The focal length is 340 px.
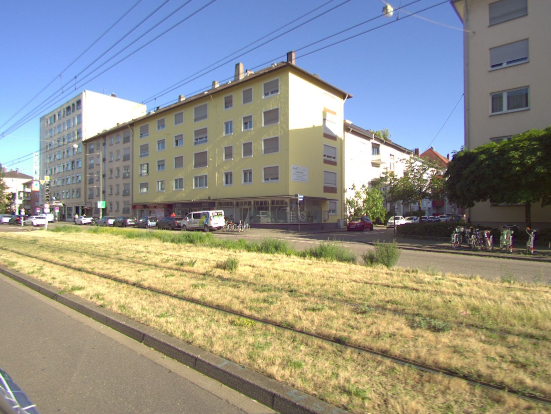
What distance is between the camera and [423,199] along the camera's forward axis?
2434 centimetres

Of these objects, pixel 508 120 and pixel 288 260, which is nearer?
pixel 288 260

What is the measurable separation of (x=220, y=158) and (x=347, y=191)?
58.0 feet

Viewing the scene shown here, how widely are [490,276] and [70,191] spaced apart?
251 feet

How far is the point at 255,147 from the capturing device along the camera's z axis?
35.6 meters

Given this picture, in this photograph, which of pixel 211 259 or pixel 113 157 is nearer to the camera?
pixel 211 259

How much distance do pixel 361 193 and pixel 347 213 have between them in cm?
525

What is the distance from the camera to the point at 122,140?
183ft

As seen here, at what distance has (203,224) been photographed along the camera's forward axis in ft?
111

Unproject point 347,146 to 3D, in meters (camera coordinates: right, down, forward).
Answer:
(9.62, -7.93, 46.03)

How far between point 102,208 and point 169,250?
46175mm

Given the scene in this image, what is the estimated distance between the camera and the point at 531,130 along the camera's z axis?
1702 centimetres

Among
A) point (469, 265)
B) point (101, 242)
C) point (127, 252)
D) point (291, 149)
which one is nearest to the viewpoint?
point (469, 265)

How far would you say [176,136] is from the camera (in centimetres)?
4530

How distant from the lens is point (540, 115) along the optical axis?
66.2ft

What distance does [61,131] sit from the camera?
73.5m

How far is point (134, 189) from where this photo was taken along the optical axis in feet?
173

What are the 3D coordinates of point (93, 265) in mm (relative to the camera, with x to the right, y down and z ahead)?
(-4979, 1541, 9366)

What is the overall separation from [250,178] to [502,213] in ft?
75.3

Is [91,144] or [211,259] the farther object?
[91,144]

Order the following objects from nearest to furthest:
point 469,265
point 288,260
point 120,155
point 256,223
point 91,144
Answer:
point 288,260 → point 469,265 → point 256,223 → point 120,155 → point 91,144

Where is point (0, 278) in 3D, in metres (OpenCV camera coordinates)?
(-6.62, 1.68, 8.24)

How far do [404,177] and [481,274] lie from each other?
14.8m
